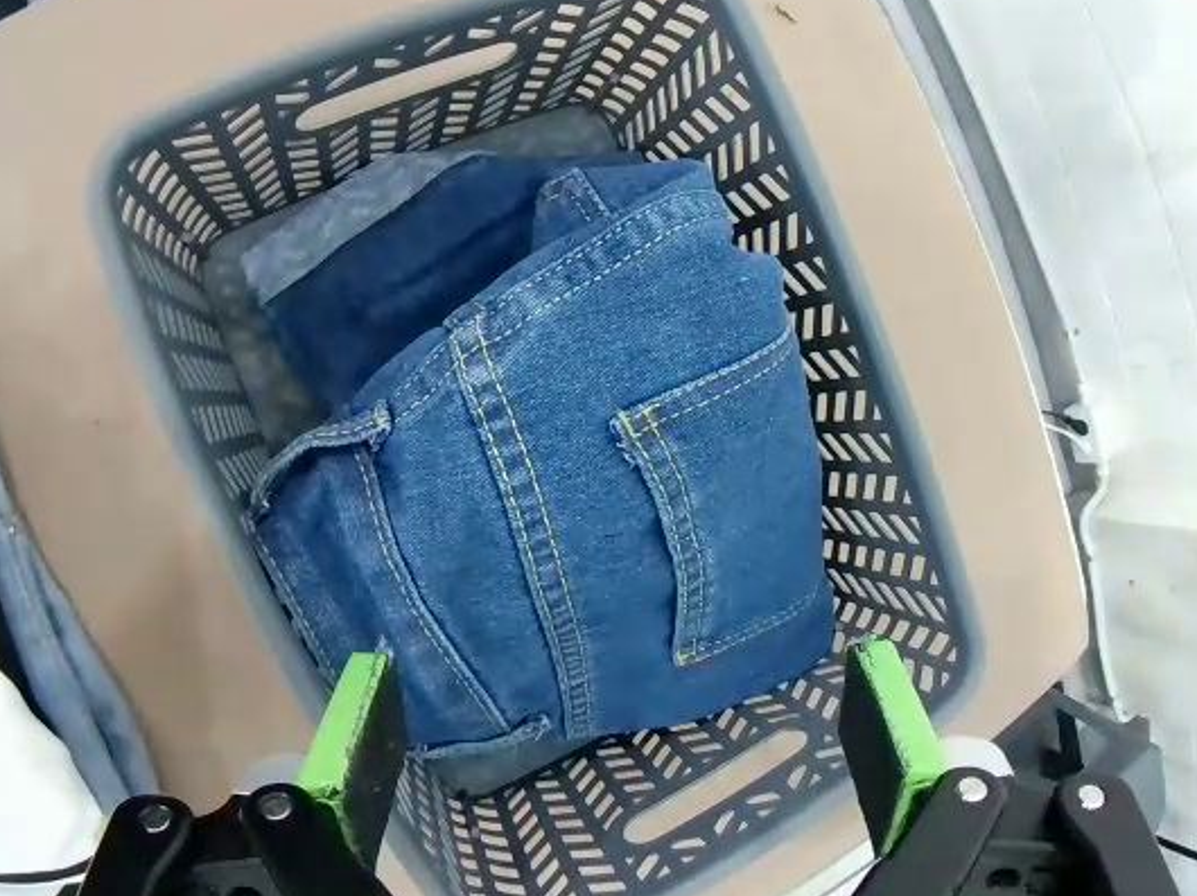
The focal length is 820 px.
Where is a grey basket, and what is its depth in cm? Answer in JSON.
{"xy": [642, 39], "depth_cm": 30.5}
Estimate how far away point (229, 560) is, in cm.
21.0
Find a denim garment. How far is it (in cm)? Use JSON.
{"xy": [556, 511], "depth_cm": 23.2}
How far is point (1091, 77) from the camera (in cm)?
123.0
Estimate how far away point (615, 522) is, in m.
0.239
